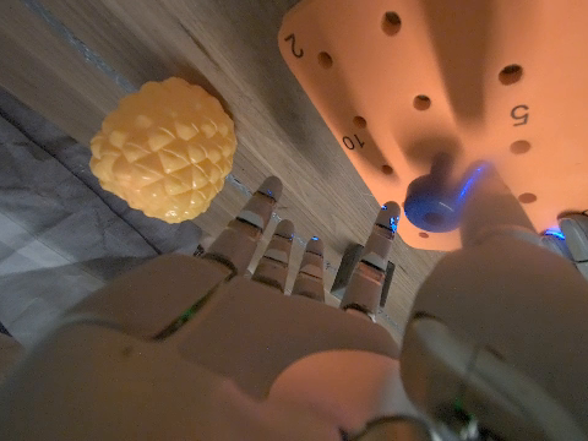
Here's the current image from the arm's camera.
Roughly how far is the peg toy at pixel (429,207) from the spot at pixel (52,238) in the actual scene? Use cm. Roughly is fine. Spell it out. Fifty-two centimetres
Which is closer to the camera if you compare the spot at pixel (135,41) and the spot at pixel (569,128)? The spot at pixel (569,128)
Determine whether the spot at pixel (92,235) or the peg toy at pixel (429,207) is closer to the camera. The peg toy at pixel (429,207)
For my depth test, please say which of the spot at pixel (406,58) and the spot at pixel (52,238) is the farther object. The spot at pixel (52,238)
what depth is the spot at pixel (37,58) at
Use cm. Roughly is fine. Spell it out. Thirty-one centimetres
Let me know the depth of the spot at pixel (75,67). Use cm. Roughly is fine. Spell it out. Twenty-nine centimetres
